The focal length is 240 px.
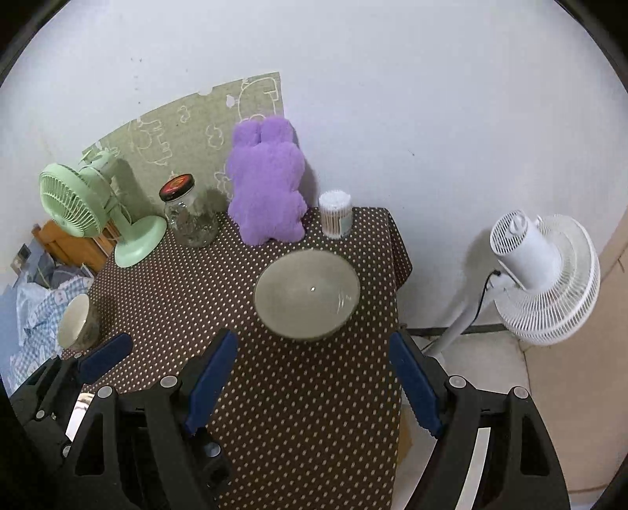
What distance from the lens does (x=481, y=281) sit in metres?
0.631

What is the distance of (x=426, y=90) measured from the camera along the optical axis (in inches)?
11.03

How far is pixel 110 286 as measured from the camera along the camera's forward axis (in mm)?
420

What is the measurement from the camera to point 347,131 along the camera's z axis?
1.203ft

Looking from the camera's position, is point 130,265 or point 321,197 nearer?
point 321,197

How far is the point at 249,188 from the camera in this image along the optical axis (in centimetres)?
36.7

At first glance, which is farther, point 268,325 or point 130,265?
point 130,265

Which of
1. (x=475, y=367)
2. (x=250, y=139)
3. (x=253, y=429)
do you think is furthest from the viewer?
(x=475, y=367)

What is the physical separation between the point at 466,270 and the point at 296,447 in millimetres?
633

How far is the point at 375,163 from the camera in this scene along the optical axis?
408 mm

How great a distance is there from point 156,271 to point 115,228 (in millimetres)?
334

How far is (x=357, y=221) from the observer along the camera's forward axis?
0.449m

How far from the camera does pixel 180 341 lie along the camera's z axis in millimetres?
327

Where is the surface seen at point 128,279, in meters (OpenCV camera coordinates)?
(-0.414, 0.024, 0.429)

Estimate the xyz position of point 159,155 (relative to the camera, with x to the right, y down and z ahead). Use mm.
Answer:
(-340, -252, 416)

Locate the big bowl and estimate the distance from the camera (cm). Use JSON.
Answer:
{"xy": [306, 299], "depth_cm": 29.0}

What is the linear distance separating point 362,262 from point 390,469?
1.005ft

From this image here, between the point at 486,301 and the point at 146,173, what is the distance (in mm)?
846
